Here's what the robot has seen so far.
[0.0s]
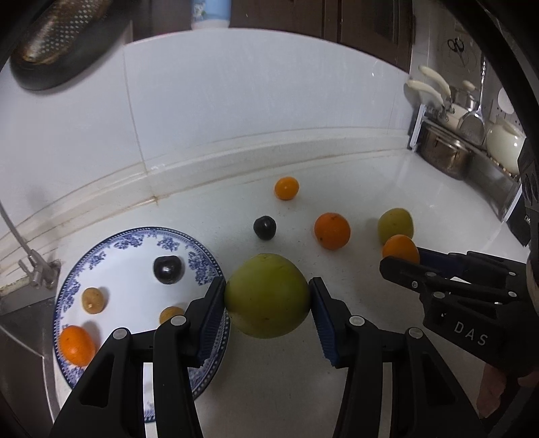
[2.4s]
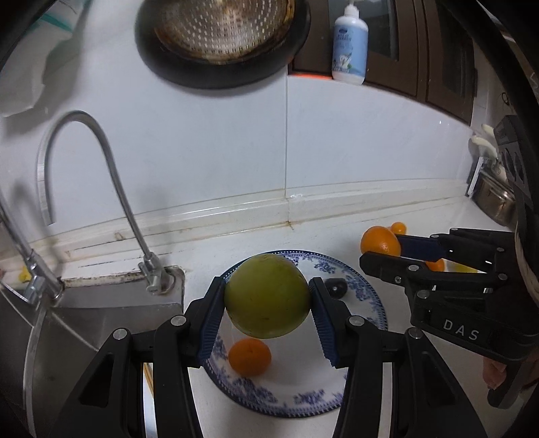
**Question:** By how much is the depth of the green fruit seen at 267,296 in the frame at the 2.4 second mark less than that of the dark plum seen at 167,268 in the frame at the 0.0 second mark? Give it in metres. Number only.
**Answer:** 0.085

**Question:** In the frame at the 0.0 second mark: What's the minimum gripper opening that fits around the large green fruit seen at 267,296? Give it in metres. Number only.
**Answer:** 0.044

